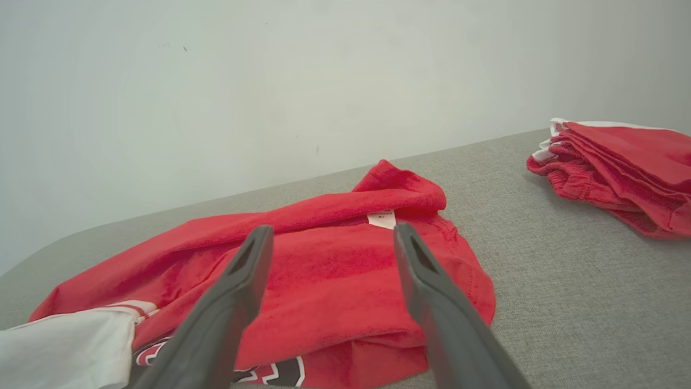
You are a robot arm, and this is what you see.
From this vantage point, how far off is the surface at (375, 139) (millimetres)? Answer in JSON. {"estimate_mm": 639}
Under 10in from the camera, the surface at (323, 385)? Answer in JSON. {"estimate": true}
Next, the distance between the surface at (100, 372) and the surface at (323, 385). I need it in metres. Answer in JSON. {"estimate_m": 0.158}
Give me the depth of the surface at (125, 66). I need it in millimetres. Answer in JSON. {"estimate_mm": 603}
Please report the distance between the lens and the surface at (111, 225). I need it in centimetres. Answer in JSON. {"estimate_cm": 51.0}
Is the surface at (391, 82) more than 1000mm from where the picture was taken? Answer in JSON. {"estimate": false}
